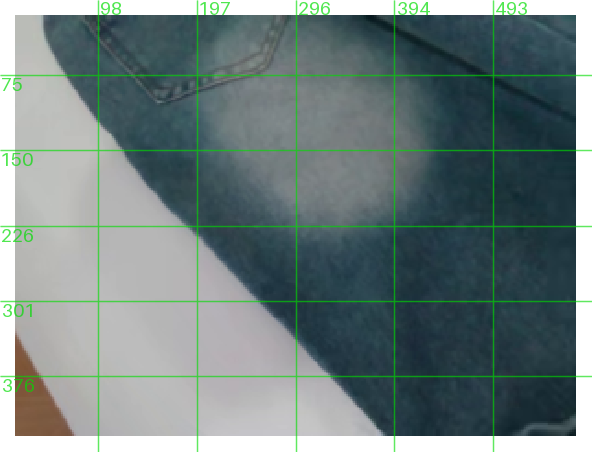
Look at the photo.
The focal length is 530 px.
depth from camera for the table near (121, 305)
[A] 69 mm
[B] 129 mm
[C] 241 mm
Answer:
C
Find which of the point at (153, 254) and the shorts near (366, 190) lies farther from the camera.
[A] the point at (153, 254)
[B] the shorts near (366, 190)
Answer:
A
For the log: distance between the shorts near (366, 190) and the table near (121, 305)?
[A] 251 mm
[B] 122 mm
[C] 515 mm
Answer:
B
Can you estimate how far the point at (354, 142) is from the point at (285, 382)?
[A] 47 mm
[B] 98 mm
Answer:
B
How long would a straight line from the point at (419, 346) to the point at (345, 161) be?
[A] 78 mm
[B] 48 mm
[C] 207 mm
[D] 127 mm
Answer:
A
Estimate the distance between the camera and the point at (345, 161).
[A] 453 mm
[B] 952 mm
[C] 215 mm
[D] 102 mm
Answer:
C
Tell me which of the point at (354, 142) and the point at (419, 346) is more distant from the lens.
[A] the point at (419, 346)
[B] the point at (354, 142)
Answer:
B
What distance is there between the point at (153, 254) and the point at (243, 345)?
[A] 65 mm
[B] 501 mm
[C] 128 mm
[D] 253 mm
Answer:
A
